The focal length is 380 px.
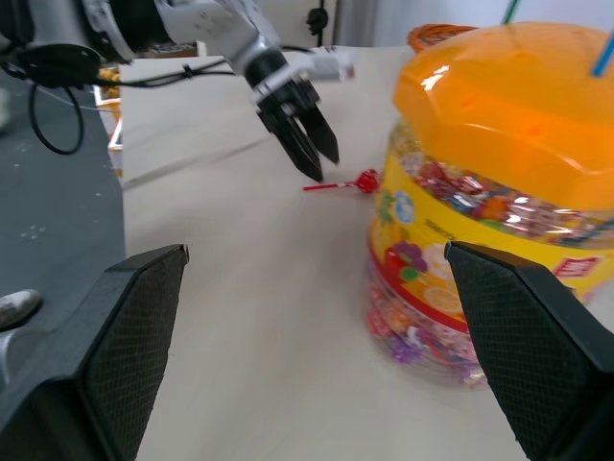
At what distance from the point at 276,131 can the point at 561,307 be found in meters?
0.321

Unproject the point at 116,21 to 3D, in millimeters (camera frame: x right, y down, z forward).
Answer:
(-148, -168, 303)

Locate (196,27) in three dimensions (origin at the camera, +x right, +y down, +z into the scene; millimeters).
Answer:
(-88, -171, 317)

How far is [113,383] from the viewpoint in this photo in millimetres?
61

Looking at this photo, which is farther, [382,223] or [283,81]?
[283,81]

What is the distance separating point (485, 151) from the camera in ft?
0.519

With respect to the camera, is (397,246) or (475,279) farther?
(397,246)

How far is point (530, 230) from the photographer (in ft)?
0.549

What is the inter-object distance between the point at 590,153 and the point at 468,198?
49 mm

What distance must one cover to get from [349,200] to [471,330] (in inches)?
13.08

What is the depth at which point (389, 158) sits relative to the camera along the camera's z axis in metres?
0.225

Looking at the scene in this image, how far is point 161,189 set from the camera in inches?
16.52

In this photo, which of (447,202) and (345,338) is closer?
(447,202)

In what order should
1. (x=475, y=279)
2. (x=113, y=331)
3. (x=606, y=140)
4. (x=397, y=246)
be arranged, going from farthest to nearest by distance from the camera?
(x=397, y=246) → (x=606, y=140) → (x=475, y=279) → (x=113, y=331)

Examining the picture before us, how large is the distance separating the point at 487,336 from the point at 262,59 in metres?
0.323

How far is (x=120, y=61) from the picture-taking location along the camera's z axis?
33.9cm

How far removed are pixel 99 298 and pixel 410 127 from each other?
17.9cm

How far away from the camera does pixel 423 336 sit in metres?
0.253

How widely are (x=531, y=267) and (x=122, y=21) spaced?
34.6 centimetres

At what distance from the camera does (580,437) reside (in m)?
0.058

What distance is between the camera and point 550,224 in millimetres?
162

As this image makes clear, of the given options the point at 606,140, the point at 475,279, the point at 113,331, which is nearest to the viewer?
the point at 113,331

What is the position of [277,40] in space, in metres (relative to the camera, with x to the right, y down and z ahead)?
(-0.021, -0.173, 0.345)
